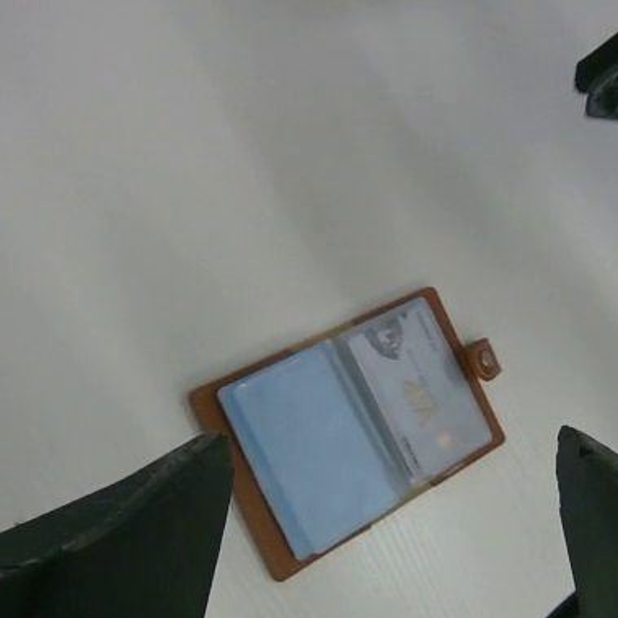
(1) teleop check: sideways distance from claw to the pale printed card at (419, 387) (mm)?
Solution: It comes to 16 mm right.
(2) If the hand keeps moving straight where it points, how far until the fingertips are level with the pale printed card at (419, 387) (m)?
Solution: That'd be 0.140 m.
